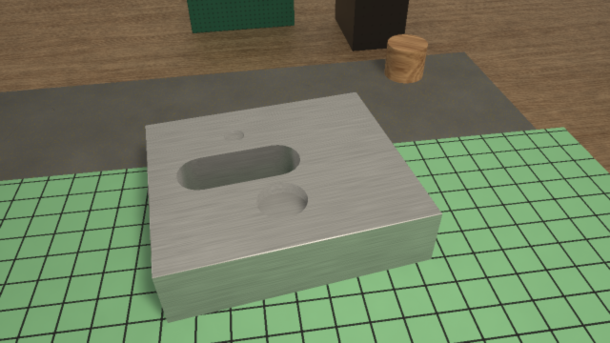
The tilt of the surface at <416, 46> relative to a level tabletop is 2°.
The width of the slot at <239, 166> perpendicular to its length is 0.040 meters.
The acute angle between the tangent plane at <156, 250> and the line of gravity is 89°.
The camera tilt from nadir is 50°.
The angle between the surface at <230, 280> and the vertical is 0°.
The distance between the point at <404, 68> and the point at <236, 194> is 0.306 meters.
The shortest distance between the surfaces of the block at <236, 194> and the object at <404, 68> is 0.125 meters.
